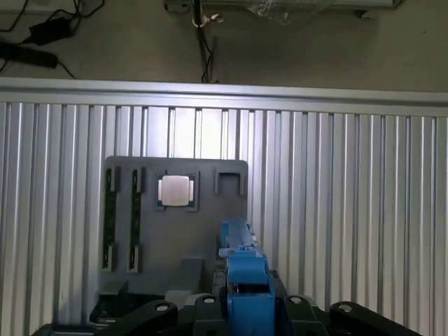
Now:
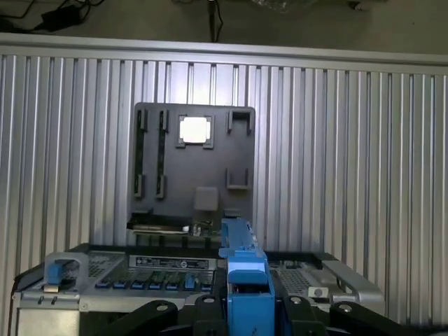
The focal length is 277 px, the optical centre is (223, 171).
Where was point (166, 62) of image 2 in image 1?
[143, 107]
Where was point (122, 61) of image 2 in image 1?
[91, 106]
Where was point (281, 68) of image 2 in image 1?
[279, 112]
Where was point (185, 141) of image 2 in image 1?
[164, 203]
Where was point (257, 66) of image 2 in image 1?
[250, 110]
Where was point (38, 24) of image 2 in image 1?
[26, 38]
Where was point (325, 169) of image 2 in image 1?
[332, 231]
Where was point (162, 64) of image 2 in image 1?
[138, 109]
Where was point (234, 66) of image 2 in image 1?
[223, 110]
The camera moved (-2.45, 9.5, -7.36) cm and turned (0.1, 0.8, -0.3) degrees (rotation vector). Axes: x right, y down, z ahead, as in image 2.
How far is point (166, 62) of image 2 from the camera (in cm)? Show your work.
In image 1: (143, 107)
Lens distortion: small
Corrected for the turn = (143, 107) rotated by (-0.1, -0.8, 0.3) degrees = (139, 107)
Shift in y = 107 − 62 = 45 px
Pixels from centre = 107 − 171 = -64 px
Depth = (focal length × move down − pixels from centre × move ahead) ÷ shift = (277 × 9.5 − (-64) × (-7.36)) ÷ 45 = (2631.5 − 471.04) ÷ 45 = 2160.46 ÷ 45 = 48.0 cm
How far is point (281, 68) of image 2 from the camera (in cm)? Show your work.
In image 1: (279, 112)
Lens distortion: small
Corrected for the turn = (279, 112) rotated by (-0.1, -0.8, 0.3) degrees = (275, 113)
Shift in y = 113 − 68 = 45 px
Pixels from centre = 113 − 171 = -58 px
Depth = (focal length × move down − pixels from centre × move ahead) ÷ shift = (277 × 9.5 − (-58) × (-7.36)) ÷ 45 = (2631.5 − 426.88) ÷ 45 = 2204.62 ÷ 45 = 49.0 cm
